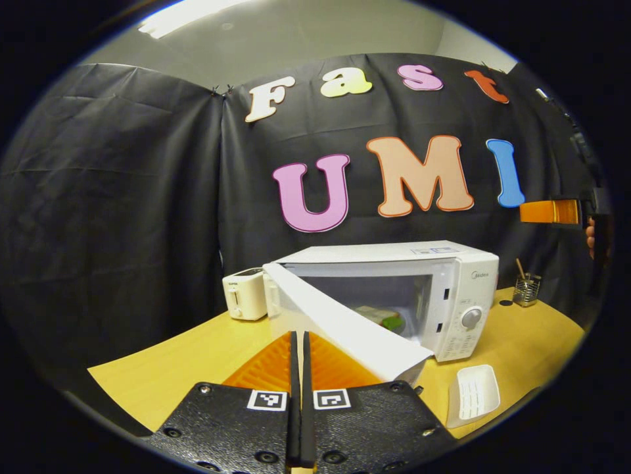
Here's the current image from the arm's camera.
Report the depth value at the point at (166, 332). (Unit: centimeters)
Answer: approx. 54 cm
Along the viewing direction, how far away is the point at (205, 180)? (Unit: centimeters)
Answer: approx. 81 cm
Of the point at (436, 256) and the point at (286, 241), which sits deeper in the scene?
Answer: the point at (286, 241)
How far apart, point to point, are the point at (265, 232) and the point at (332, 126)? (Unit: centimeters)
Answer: approx. 54 cm
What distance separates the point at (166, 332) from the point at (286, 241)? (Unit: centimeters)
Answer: approx. 62 cm
